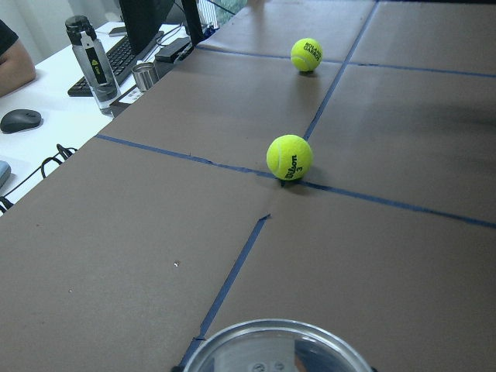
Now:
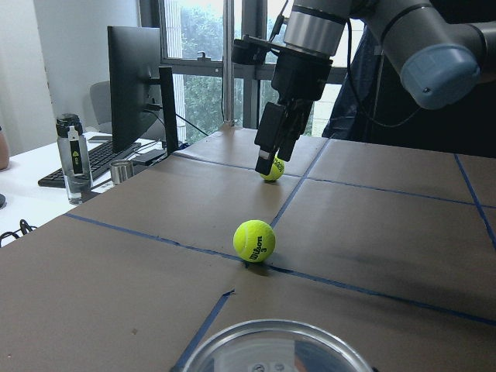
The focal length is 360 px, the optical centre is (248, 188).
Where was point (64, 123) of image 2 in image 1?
[75, 29]
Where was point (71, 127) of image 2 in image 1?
[83, 33]
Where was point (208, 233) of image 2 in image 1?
[241, 147]
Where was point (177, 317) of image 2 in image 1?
[216, 246]
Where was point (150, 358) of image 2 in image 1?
[194, 290]
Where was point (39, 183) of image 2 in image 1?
[69, 93]
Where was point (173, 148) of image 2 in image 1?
[197, 38]
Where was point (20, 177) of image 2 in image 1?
[49, 88]
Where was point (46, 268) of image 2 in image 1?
[87, 199]
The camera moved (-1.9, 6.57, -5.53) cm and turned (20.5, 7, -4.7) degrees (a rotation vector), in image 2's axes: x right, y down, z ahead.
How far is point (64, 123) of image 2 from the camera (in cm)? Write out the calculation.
Match in image 1: (75, 29)
Lens distortion: small
Corrected for the turn = (75, 29) rotated by (-20.5, -7, 4.7) degrees = (45, 147)
Disparity in y = 147 - 123 = 24 px
Pixels from centre = 147 - 188 = -41 px
Depth = (focal length · move down - pixels from centre · move ahead) / disparity = (360 · 6.57 - (-41) · (-5.53)) / 24 = (2365.2 - 226.73) / 24 = 2138.47 / 24 = 89.1 cm
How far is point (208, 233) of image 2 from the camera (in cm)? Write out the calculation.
Match in image 1: (241, 147)
Lens distortion: small
Corrected for the turn = (241, 147) rotated by (-20.5, -7, 4.7) degrees = (194, 276)
Disparity in y = 276 - 233 = 43 px
Pixels from centre = 276 - 188 = 88 px
Depth = (focal length · move down - pixels from centre · move ahead) / disparity = (360 · 6.57 - 88 · (-5.53)) / 43 = (2365.2 - (-486.64)) / 43 = 2851.84 / 43 = 66.3 cm
